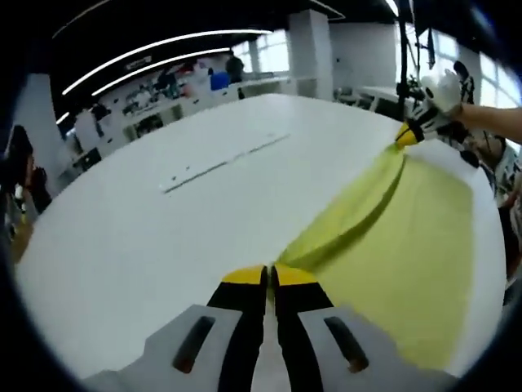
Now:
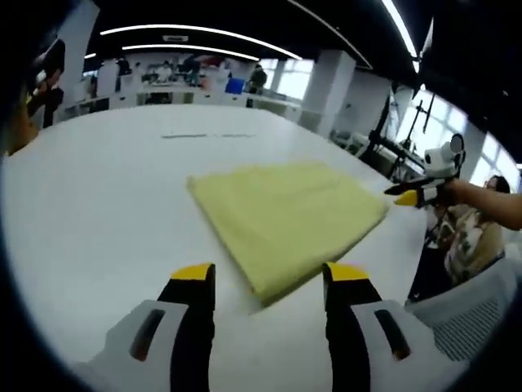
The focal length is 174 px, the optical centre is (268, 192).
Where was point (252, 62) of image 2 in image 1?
[223, 54]
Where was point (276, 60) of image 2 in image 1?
[246, 43]
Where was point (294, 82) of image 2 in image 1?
[274, 56]
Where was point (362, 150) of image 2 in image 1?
[375, 103]
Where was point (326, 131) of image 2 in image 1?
[329, 93]
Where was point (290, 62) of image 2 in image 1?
[261, 39]
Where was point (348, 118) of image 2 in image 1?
[342, 72]
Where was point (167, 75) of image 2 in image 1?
[147, 99]
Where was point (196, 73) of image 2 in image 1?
[174, 84]
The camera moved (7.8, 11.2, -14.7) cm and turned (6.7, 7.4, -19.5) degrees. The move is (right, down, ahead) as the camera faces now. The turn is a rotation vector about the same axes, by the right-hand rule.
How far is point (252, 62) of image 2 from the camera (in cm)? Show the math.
Same point in image 1: (223, 54)
Lens distortion: too large to triangulate
Depth by eye ≈ 516.3 cm
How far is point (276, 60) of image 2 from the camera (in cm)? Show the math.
Same point in image 1: (246, 43)
Lens distortion: too large to triangulate
Depth by eye ≈ 496.7 cm
